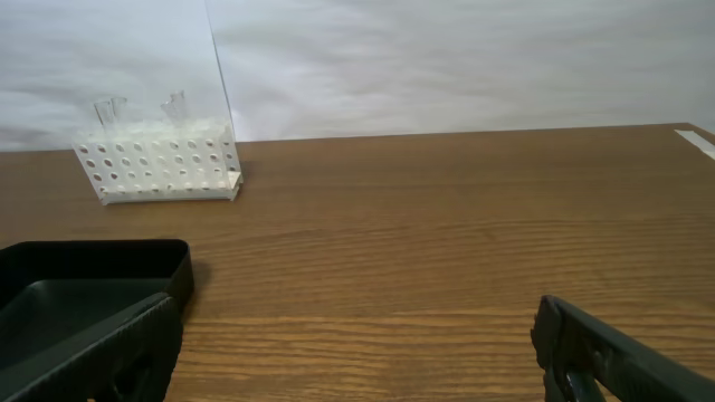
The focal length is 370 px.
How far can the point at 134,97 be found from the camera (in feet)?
1.94

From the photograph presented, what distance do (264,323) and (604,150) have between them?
0.54 meters

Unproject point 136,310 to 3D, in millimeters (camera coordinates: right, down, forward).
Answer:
(-51, 25, 85)

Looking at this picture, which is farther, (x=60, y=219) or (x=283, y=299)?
(x=60, y=219)

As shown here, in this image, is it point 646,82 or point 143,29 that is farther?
point 646,82

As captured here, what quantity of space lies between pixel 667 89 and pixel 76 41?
92.1cm

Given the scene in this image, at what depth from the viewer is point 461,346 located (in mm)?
279

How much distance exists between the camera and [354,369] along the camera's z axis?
26.7cm

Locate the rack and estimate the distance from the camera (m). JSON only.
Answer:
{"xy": [156, 162], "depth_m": 0.448}

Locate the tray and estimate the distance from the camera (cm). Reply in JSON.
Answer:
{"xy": [77, 274], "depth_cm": 35.9}

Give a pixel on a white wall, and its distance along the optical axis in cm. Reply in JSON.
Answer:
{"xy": [448, 56], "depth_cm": 55.5}

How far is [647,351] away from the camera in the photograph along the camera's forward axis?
0.07 m

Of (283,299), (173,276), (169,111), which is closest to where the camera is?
(173,276)

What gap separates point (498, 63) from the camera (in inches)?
22.01

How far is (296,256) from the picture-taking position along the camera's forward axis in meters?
0.38

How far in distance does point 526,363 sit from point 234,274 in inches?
10.41

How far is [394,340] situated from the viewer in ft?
0.94

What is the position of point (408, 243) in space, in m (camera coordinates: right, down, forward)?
(0.055, 0.041, 0.383)

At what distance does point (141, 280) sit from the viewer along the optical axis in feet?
1.16

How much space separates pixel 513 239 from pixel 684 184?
264 millimetres
